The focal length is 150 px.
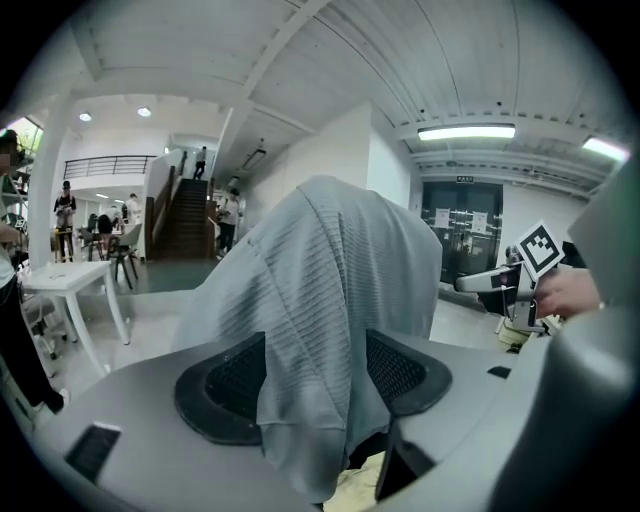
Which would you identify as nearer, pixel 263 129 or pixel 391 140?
pixel 391 140

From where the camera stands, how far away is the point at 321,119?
6.229 ft

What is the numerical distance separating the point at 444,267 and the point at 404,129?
3.015 m

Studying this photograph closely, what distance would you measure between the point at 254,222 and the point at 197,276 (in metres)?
2.655

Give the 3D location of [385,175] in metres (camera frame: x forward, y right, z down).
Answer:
(1.789, 0.897, -1.123)

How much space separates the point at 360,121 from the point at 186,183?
6406mm

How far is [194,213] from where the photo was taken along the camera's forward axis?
3.902 m

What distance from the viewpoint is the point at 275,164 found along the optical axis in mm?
3263

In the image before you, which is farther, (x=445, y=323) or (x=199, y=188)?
(x=199, y=188)

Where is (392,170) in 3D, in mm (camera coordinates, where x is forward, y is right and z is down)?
(1911, 1083, -1301)

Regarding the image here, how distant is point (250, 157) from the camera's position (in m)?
2.726

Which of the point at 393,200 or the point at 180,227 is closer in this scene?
the point at 393,200

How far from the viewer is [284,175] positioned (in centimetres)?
294.7

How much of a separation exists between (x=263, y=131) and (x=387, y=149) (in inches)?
88.64

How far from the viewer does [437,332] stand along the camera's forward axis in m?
1.645

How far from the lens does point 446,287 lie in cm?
293.2

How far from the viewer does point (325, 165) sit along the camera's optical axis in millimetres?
2026
